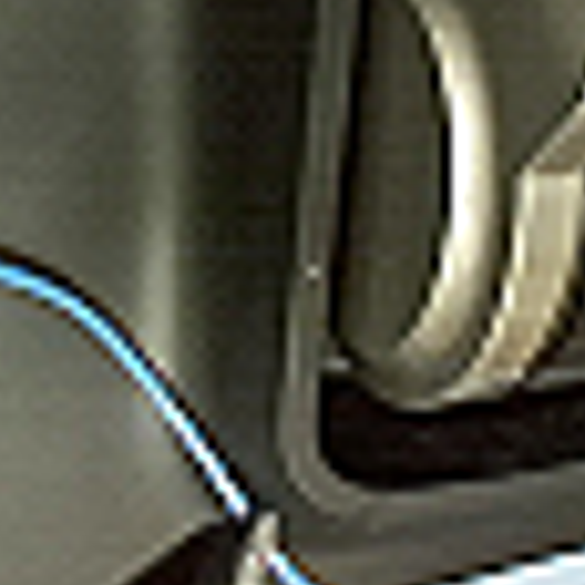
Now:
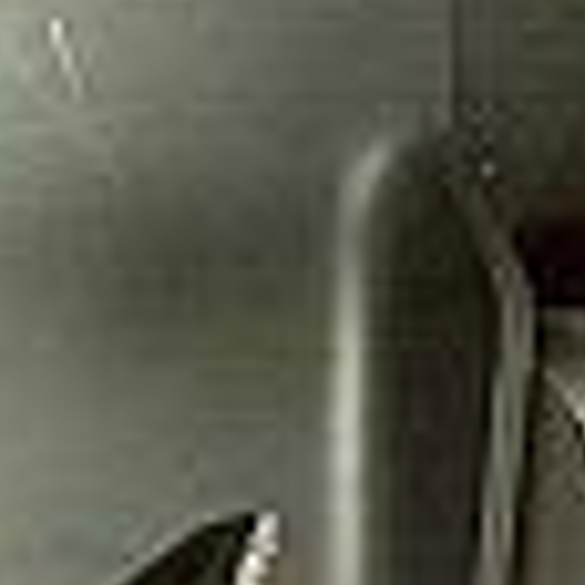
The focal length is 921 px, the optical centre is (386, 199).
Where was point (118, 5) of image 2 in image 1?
out of view
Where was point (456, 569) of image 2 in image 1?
[280, 201]
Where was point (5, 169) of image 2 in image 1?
out of view
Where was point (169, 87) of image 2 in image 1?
out of view
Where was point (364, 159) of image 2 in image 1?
out of view
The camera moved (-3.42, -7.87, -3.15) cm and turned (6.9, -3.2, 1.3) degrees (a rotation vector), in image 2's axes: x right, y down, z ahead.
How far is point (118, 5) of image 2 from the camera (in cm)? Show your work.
In image 1: out of view, so can't triangulate
Estimated depth ≈ 24.8 cm
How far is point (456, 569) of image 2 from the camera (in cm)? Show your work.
In image 1: (280, 201)
Lens distortion: small
With the camera's turn undone = (280, 201) rotated by (-6.9, 3.2, -1.3) degrees = (333, 314)
Disparity in y = 314 - 569 = -255 px
Pixels from centre = 314 - 199 = 115 px
Depth = (focal length × move down - pixels from centre × move ahead) / disparity = (921 × (-7.87) - 115 × (-3.15)) / (-255) = (-7248.27 - (-362.25)) / (-255) = -6886.02 / (-255) = 27.0 cm
